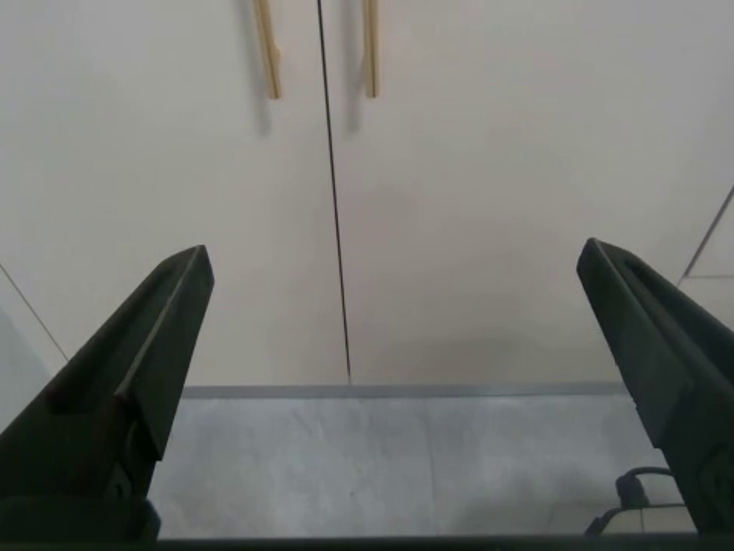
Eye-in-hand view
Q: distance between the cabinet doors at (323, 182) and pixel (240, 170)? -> About 7.9cm.
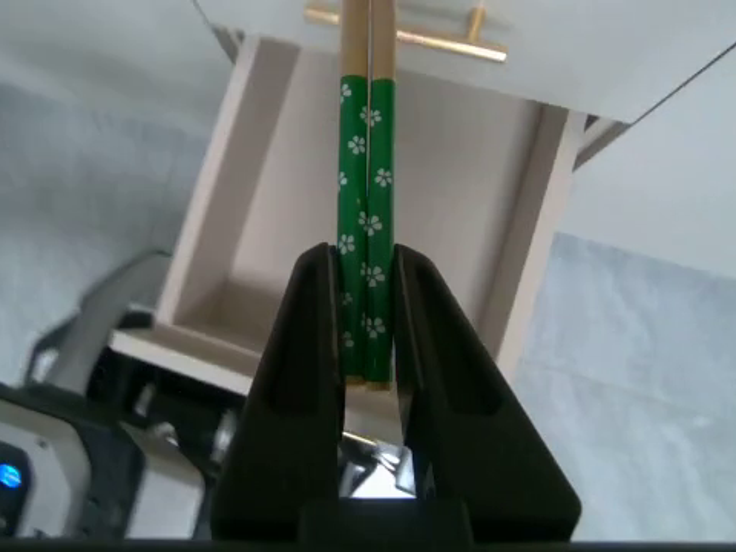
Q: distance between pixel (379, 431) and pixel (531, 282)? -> About 20.5cm.
